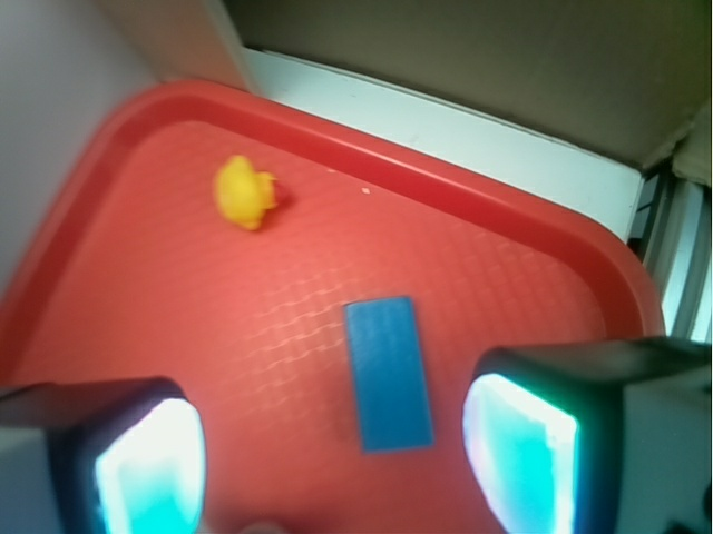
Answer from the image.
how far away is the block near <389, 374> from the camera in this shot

6.0 inches

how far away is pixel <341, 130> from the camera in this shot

7.0 inches

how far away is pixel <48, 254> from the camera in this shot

7.7 inches

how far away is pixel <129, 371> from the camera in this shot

7.1 inches

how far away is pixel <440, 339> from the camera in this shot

6.5 inches

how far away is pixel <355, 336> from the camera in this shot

6.1 inches

